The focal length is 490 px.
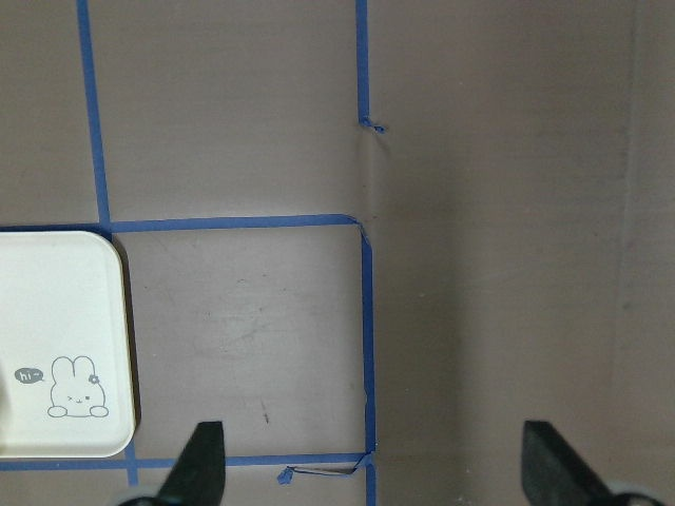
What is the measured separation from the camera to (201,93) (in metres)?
0.433

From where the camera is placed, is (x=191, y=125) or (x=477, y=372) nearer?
(x=191, y=125)

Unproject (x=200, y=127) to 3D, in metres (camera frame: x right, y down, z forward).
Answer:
(-0.127, -0.113, 0.438)

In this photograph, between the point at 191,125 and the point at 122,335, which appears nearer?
the point at 191,125

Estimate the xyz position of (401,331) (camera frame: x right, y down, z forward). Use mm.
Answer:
(57, 76, 468)

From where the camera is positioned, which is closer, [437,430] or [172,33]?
[172,33]

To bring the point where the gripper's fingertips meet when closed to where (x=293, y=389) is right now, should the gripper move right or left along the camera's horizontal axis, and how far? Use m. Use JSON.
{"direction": "left", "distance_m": 0.059}

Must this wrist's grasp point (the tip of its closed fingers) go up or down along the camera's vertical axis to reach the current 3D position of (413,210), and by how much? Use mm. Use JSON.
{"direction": "up", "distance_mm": 97}

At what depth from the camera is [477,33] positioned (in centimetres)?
42.5

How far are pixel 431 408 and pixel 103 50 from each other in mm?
450

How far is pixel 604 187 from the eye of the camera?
447mm

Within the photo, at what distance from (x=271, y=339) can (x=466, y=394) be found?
0.651ft

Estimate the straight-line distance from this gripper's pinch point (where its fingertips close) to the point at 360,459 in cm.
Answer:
36.1

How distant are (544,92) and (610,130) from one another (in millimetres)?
70

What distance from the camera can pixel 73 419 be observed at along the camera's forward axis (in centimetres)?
48.1

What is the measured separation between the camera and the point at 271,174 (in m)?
0.445

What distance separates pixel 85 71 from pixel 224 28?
0.129 meters

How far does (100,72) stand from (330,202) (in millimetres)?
234

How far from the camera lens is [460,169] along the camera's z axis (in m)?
0.444

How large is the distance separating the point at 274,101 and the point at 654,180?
354mm

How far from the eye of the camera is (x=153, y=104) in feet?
1.427

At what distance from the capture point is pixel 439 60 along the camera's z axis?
16.89 inches

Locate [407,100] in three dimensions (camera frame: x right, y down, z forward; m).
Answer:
(0.058, -0.135, 0.434)

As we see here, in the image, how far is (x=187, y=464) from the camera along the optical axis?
0.119 meters

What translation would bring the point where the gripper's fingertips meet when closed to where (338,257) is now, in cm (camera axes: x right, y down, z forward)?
(-1.6, -5.3, 29.7)
